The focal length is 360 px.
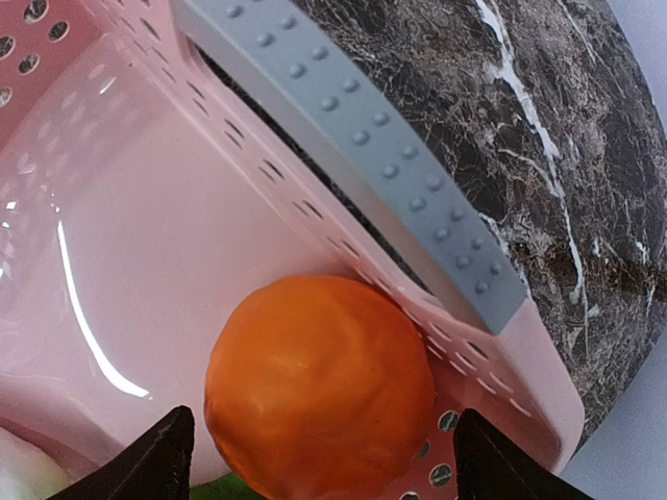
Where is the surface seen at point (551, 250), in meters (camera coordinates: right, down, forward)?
(0.121, 0.000, 0.164)

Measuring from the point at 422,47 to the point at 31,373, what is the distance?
0.22m

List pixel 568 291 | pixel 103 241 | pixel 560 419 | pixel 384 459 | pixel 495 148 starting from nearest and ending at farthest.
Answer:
pixel 560 419 → pixel 384 459 → pixel 103 241 → pixel 495 148 → pixel 568 291

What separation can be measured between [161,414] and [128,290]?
2.13 inches

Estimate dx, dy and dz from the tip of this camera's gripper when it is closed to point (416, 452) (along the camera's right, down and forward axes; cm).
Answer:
(3.0, 1.4, 0.7)

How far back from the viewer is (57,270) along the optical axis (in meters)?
0.11

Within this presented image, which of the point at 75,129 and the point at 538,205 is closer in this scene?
the point at 75,129

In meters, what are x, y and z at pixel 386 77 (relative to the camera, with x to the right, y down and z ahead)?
(0.025, -0.070, 0.131)

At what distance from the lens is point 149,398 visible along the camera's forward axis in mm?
125

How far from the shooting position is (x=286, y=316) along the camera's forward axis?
94mm

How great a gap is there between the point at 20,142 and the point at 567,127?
25.9 cm

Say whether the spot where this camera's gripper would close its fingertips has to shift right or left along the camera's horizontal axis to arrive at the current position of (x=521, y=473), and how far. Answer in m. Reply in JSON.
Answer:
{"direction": "right", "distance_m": 0.042}

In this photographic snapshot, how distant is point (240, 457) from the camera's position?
0.09 metres

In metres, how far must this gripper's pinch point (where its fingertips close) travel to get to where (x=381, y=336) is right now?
0.03

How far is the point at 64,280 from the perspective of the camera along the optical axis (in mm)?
112

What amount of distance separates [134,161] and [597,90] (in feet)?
0.82

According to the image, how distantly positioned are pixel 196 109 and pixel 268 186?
0.114 feet

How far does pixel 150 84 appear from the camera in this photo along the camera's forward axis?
108mm

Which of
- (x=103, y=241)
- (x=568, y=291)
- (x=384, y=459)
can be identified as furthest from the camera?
(x=568, y=291)

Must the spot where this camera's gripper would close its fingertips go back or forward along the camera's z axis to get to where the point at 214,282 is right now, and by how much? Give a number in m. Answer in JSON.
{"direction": "forward", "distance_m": 0.031}

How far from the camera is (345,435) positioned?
88mm

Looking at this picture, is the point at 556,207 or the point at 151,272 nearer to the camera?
the point at 151,272

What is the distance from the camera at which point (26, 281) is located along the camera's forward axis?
0.11 m

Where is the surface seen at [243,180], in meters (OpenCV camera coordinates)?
(-0.028, -0.024, 0.121)

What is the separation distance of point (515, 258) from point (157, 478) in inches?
6.69

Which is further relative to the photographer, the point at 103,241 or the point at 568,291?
the point at 568,291

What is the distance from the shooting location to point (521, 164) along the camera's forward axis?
0.496 feet
